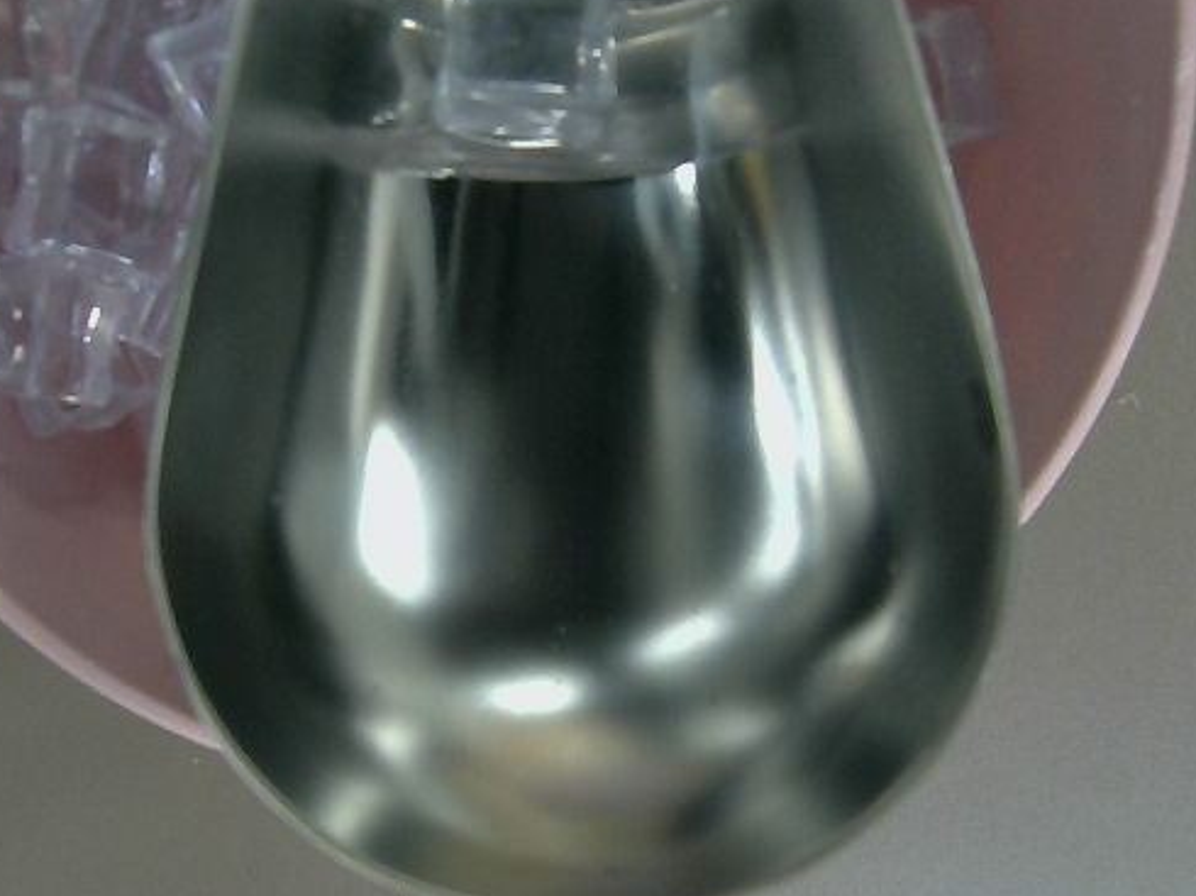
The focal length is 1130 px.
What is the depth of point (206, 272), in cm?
13.2
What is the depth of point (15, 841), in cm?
27.3
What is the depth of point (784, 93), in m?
0.147
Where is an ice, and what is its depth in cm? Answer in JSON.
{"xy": [35, 325], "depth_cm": 17.3}
